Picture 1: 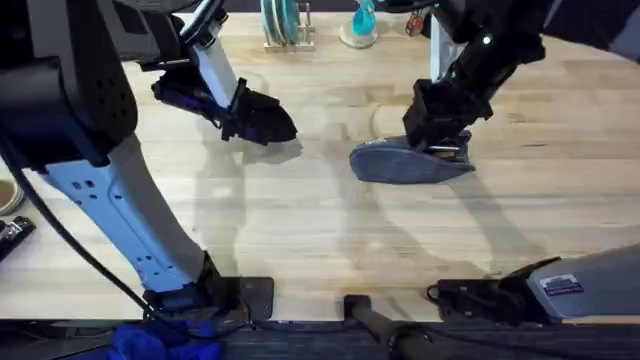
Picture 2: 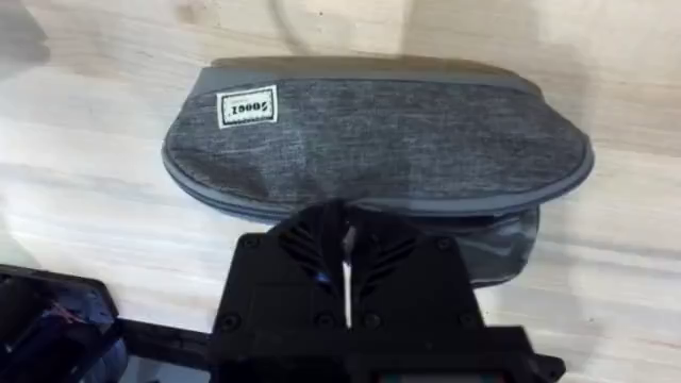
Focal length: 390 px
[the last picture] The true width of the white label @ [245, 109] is 20 mm.
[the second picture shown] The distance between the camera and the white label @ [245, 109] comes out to 222 mm.
